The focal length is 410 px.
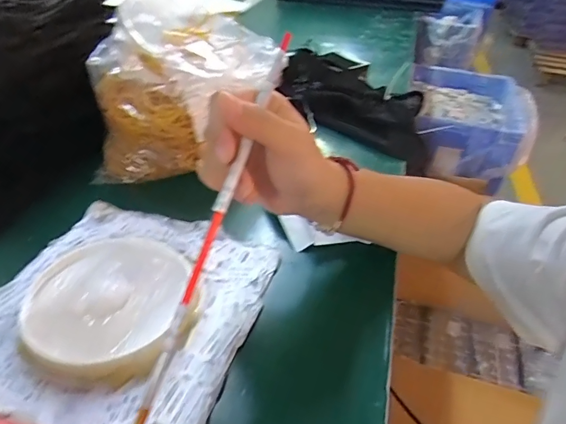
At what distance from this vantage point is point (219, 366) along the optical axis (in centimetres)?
28.6

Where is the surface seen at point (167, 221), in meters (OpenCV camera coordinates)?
(-0.112, 0.010, 0.399)

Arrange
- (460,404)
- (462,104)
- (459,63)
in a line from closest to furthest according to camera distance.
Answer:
(460,404) → (462,104) → (459,63)

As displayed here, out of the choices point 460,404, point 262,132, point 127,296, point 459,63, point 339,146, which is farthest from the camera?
point 459,63

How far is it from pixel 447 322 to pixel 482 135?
62.8 cm

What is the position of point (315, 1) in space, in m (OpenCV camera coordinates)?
(0.096, -0.627, 1.230)

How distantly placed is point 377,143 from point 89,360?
42.5 centimetres

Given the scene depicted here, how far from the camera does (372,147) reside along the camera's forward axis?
55.2cm

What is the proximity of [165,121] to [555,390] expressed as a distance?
0.41 meters

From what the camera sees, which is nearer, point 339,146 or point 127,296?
point 127,296

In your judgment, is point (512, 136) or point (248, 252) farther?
point (512, 136)

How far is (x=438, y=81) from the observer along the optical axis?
65.07 inches

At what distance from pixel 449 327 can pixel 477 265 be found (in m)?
0.60

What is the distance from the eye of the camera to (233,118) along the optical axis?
233 mm

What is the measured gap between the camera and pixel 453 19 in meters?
2.35

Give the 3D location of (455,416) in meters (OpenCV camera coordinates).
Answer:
(0.301, 0.359, 0.715)

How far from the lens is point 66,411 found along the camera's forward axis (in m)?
0.26

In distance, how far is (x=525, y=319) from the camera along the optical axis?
346 mm

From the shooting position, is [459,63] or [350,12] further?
[459,63]

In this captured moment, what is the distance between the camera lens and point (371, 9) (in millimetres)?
1188

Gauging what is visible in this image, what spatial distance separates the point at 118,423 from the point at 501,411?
0.69m

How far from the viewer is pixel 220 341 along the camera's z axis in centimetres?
30.1

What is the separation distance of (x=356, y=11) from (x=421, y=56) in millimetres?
1236
